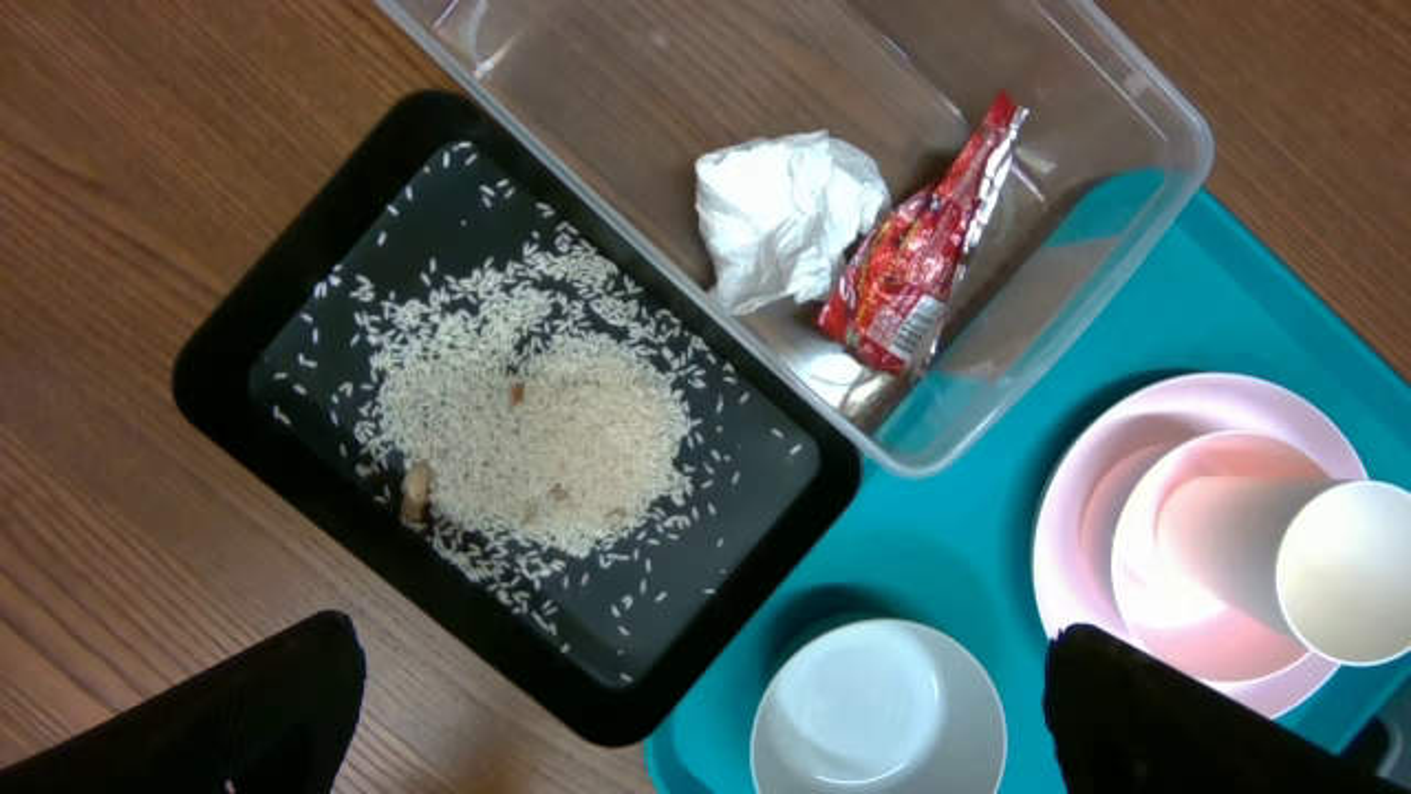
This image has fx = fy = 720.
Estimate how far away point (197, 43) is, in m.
0.343
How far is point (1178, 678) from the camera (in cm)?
7.5
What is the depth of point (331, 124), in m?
0.347
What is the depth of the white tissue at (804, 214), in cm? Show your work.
Physical size ~ 8.6 cm
Edges: (701, 235), (887, 199)
Size in the image = sqrt((887 - 701)**2 + (235 - 199)**2) = 189 px
Distance from the camera = focal length * physical size / size in the image = 720 * 8.6 / 189 = 32.8 cm
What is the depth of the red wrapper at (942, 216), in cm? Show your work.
Physical size ~ 13.3 cm
Edges: (861, 360), (1010, 99)
Size in the image = sqrt((1010 - 861)**2 + (360 - 99)**2) = 301 px
Distance from the camera = focal length * physical size / size in the image = 720 * 13.3 / 301 = 31.8 cm
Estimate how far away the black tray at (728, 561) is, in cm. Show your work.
Physical size ~ 27.7 cm
Edges: (292, 228), (744, 618)
Size in the image = sqrt((744 - 292)**2 + (618 - 228)**2) = 597 px
Distance from the camera = focal length * physical size / size in the image = 720 * 27.7 / 597 = 33.4 cm
